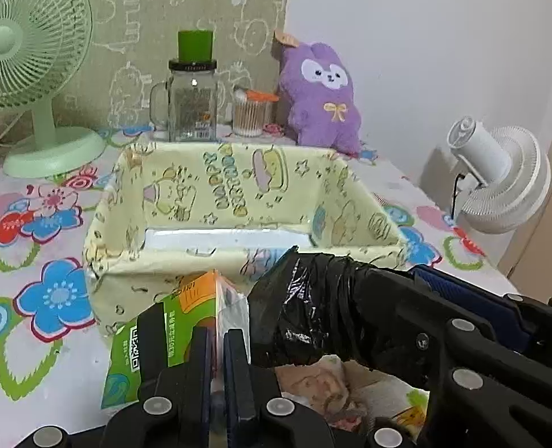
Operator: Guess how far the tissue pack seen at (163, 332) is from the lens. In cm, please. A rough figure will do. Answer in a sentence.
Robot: The tissue pack seen at (163, 332) lies at roughly 14 cm from the camera.
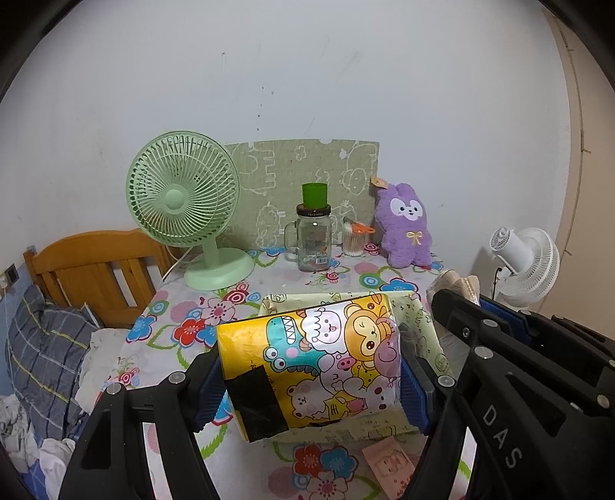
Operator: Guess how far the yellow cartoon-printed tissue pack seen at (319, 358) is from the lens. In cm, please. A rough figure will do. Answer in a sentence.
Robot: The yellow cartoon-printed tissue pack seen at (319, 358) lies at roughly 9 cm from the camera.
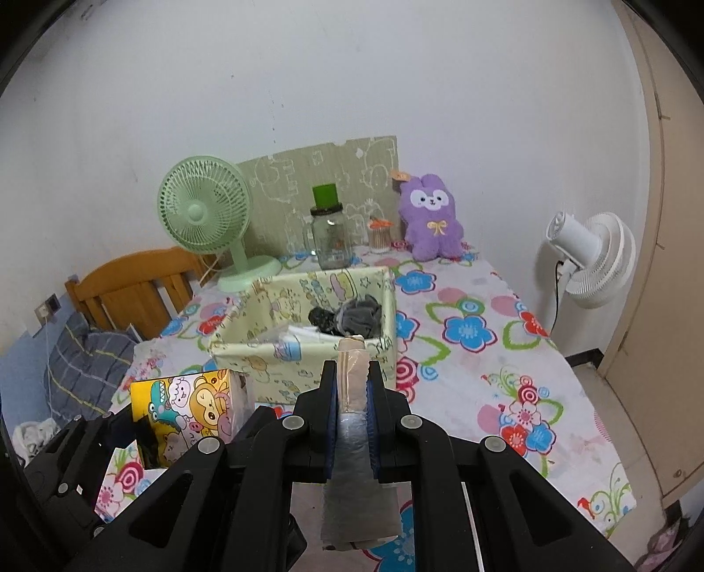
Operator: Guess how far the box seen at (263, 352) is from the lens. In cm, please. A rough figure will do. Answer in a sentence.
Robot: The box seen at (263, 352) lies at roughly 25 cm from the camera.
